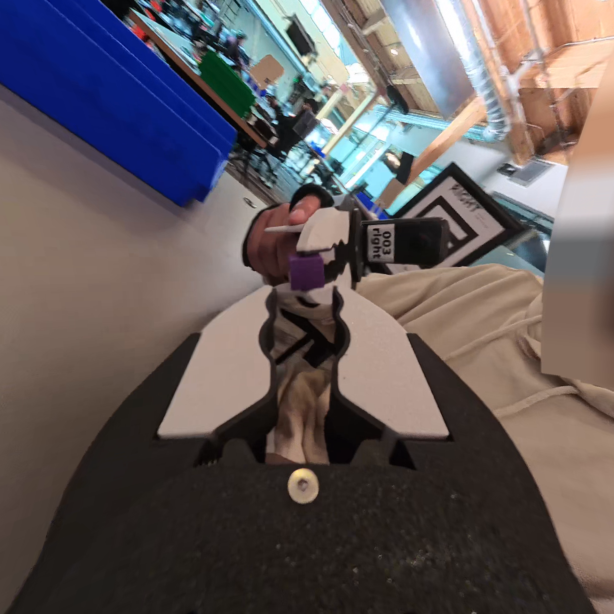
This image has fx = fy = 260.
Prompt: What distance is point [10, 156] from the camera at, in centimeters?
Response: 22.9 centimeters from the camera.

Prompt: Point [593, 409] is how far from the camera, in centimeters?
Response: About 25.5 centimeters from the camera.

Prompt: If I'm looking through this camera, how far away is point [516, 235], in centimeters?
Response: Estimated at 57.5 centimeters.

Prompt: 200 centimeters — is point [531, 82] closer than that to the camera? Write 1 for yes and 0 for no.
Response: 0

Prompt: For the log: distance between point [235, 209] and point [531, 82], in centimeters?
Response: Somewhere around 408.7 centimeters.

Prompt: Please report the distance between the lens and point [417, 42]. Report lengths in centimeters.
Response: Close to 310.4 centimeters.

